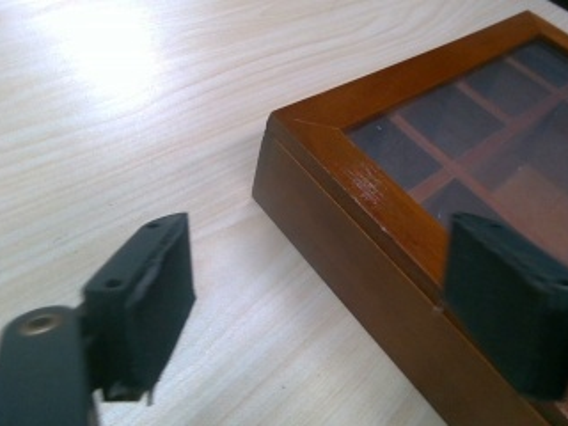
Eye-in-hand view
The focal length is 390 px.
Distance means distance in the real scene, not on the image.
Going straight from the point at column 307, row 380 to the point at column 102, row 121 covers 0.185 m.
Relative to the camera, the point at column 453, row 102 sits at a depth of 0.219 m.
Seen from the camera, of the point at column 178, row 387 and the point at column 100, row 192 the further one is the point at column 100, row 192.
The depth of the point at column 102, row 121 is 0.229 m.
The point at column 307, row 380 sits 0.168 m from the camera.
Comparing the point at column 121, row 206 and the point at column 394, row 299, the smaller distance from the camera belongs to the point at column 394, row 299.
